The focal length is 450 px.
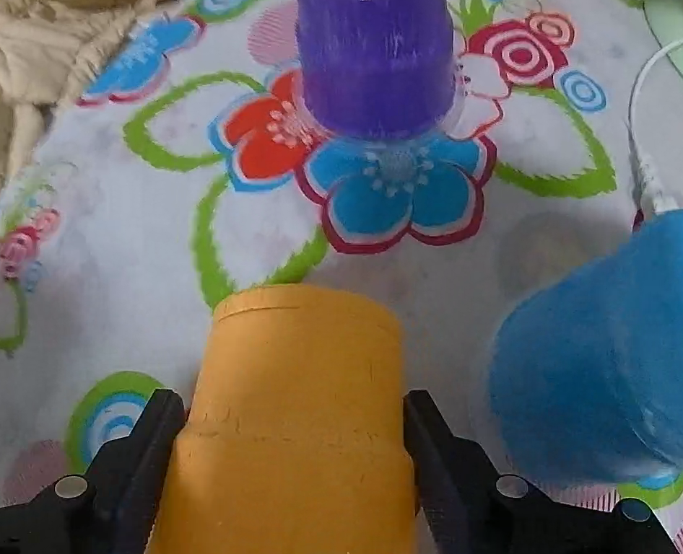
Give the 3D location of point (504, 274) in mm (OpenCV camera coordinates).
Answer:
(60, -1, 157)

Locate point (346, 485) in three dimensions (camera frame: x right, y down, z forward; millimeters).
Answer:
(2, 41, 81)

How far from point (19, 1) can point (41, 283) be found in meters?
0.473

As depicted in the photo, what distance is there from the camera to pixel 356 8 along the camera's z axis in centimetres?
12.0

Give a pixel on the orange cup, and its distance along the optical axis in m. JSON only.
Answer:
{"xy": [294, 443], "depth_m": 0.083}

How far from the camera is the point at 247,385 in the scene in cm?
9.2

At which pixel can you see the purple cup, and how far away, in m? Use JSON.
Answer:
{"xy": [370, 32], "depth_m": 0.128}

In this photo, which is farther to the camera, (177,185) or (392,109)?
(177,185)

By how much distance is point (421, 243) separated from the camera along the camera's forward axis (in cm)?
16.3

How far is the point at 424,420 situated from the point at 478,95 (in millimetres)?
151

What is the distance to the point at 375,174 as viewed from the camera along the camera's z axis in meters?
0.175

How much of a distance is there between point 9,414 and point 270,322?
148mm

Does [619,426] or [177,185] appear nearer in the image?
[619,426]

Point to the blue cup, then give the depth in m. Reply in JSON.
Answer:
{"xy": [634, 349], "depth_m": 0.067}

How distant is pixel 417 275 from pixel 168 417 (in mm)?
99

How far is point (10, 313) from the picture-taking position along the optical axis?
0.167 metres

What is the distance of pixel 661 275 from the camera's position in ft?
0.228

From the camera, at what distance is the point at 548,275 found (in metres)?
0.155

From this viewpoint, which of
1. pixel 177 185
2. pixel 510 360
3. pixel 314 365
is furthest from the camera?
pixel 177 185

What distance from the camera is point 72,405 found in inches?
5.94
